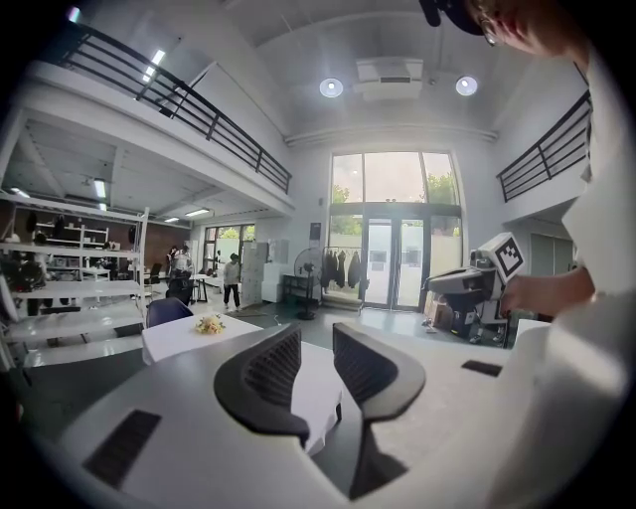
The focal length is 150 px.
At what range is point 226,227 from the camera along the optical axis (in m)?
5.942

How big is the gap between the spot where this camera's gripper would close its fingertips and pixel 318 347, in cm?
91.3

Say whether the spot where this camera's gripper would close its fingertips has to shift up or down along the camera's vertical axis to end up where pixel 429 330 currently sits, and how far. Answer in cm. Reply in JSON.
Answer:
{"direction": "down", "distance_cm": 153.6}

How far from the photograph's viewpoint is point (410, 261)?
3.588 metres

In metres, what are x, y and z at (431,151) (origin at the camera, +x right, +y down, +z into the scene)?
(3.599, -3.085, 3.463)

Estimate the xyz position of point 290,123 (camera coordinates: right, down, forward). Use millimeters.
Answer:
(-876, -4325, 4165)

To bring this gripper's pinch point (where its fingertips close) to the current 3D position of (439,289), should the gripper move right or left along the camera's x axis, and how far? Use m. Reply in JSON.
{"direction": "right", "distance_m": 0.225}

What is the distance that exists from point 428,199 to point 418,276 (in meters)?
2.196

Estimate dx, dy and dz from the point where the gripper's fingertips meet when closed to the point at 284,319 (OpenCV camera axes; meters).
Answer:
(-0.671, 1.401, 2.817)

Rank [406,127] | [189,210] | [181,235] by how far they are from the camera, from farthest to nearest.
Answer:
[181,235] > [189,210] > [406,127]

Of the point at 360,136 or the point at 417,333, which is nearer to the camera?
the point at 417,333

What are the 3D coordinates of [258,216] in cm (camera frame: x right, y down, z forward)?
(-199.4, -118.5, 493.0)

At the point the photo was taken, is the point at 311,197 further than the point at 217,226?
No

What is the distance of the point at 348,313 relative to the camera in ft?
11.349

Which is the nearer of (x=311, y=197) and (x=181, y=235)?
(x=311, y=197)

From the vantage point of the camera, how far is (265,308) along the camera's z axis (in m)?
3.519

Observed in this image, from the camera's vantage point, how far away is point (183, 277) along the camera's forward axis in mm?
1768

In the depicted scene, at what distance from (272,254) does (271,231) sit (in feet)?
2.921

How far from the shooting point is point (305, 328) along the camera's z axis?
2.603m

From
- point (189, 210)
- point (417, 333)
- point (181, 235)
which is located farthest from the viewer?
point (181, 235)

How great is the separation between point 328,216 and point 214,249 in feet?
17.276

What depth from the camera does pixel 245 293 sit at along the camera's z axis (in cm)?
443.2

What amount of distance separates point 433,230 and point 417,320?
7.843 feet

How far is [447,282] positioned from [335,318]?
10.667ft

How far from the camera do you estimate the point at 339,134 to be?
3.812 meters

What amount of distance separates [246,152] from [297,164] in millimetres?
2155

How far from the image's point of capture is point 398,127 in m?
3.183
